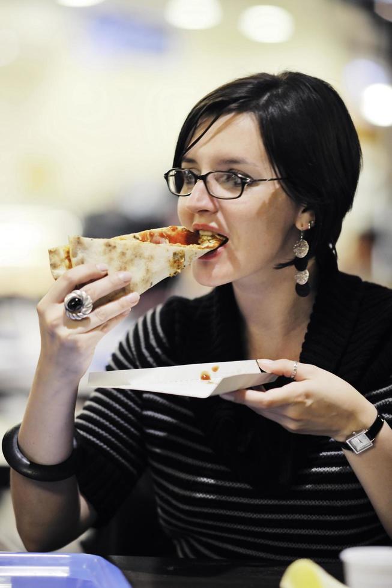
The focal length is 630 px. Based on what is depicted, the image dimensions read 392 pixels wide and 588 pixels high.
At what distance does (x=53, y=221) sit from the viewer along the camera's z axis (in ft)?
10.0

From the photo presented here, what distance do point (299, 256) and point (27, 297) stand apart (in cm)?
181

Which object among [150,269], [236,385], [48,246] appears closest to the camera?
[236,385]

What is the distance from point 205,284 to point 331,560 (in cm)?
68

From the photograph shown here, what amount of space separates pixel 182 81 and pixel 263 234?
184 cm

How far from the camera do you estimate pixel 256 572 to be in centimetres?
117

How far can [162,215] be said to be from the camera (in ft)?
10.1

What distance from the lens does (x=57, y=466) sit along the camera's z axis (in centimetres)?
145

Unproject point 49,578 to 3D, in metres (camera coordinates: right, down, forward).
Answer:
(-0.26, 0.50, 1.11)

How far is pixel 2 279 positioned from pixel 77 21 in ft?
4.27

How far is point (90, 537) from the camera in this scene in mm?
1809

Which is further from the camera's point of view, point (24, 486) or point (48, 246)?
point (48, 246)

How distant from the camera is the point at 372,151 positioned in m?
3.15

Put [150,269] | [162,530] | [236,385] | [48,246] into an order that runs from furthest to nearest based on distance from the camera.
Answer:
[48,246] > [162,530] > [150,269] > [236,385]

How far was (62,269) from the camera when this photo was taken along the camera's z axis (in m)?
1.37

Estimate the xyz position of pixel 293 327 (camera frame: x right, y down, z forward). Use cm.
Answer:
(26, 9, 167)

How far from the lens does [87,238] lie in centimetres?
138

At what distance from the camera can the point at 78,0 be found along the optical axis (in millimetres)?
3053

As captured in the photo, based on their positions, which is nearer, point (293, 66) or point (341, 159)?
point (341, 159)

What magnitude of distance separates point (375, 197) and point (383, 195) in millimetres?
47

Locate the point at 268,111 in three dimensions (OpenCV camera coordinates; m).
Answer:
(0.17, -0.42, 1.48)

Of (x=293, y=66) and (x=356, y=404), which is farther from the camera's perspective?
(x=293, y=66)

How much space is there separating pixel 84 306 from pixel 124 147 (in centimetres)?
199
